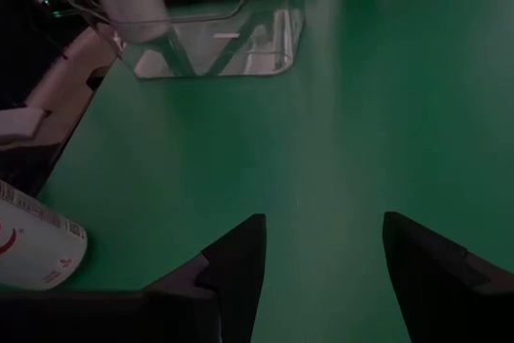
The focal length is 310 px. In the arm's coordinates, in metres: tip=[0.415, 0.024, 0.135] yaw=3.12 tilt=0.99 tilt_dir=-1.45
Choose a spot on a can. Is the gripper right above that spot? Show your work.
Can: pixel (32, 241)
Going straight down, the gripper lands at: (342, 312)
Gap right in the image ~ -0.230 m
Gap up in the image ~ 0.045 m
Image right, in the arm's axes = (cos(yaw), sin(yaw)) = (cos(3.12), sin(3.12)) = (-1.000, 0.022)
Image up, in the arm's axes = (-sin(yaw), cos(yaw)) = (-0.022, -1.000)
Move = gap right * image right + gap up * image up = -0.230 * (-1.000, 0.022) + 0.045 * (-0.022, -1.000) = (0.229, -0.050) m
Goal = tip + move = (0.415, 0.024) + (0.229, -0.050) = (0.644, -0.026) m
Distance to move = sqrt(0.229**2 + (-0.050)**2) = 0.234 m
Lined up (within 0.02 m)? 0.234 >= 0.02, so no
